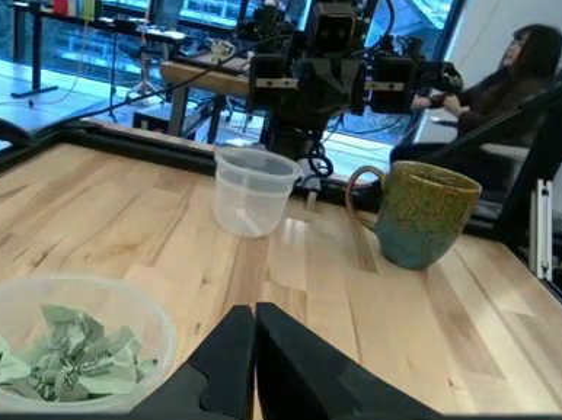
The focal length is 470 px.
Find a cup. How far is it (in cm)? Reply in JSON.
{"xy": [430, 194], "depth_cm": 51.8}
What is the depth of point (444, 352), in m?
0.43
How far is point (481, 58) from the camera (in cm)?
357.2
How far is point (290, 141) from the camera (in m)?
0.71
